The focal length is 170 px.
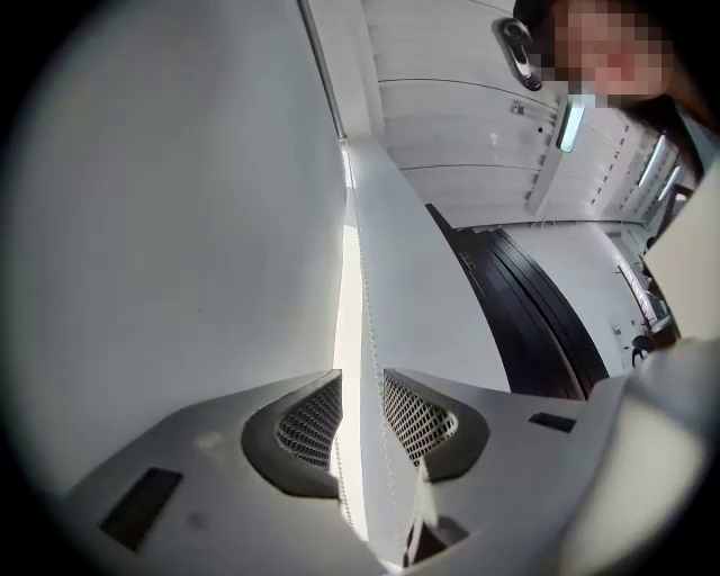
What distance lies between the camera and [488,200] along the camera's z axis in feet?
4.582

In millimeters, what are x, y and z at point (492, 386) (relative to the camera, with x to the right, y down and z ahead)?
(157, 118, 160)

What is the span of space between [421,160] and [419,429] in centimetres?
165.6

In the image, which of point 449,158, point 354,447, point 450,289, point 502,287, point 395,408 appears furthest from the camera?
point 449,158

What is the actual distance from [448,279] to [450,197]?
162.4 centimetres

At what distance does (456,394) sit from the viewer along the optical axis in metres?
0.066

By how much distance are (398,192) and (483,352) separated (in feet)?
1.309

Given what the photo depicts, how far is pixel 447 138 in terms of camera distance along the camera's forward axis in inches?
39.90

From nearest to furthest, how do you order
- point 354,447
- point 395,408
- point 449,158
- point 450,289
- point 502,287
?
1. point 395,408
2. point 354,447
3. point 450,289
4. point 502,287
5. point 449,158

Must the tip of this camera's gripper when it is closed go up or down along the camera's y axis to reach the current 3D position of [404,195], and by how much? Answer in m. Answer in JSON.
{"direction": "up", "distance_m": 0.290}

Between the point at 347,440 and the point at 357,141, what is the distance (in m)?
1.121

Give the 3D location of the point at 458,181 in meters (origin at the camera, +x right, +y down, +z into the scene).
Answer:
(0.886, -0.995, 1.301)

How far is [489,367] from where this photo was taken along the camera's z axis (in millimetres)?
172

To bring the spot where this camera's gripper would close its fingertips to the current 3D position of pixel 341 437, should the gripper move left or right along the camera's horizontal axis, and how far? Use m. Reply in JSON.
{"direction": "left", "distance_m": 0.033}

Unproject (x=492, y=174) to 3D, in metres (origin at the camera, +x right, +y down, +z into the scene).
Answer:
(1.235, -1.090, 1.208)

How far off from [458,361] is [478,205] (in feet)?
6.250

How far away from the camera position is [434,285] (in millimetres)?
246

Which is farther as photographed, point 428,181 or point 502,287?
point 428,181

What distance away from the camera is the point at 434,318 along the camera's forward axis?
0.219 meters

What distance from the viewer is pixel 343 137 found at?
0.775 metres

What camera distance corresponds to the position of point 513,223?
1.534 metres

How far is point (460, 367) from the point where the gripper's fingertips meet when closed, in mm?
139

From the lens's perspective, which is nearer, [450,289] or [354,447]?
[354,447]

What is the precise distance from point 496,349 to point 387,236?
25.8 centimetres

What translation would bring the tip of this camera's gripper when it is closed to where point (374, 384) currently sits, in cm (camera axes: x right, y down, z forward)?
(0.6, 6.1, 7.9)

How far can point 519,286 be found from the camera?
38.1 centimetres

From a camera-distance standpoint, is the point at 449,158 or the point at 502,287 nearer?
the point at 502,287
